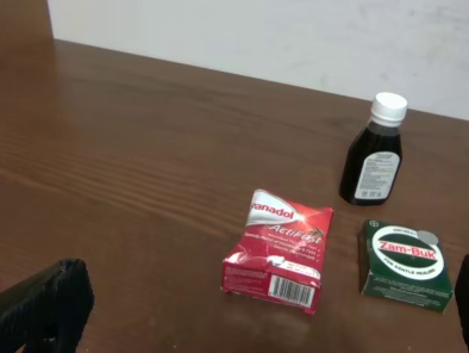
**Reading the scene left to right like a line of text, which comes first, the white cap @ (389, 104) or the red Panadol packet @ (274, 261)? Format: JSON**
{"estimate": "the red Panadol packet"}

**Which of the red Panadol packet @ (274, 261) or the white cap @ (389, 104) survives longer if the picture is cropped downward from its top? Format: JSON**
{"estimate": "the red Panadol packet"}

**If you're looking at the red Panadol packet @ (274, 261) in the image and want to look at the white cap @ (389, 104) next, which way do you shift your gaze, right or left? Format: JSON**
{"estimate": "right"}

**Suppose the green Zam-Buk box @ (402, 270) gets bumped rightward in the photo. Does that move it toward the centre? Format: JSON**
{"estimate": "no"}

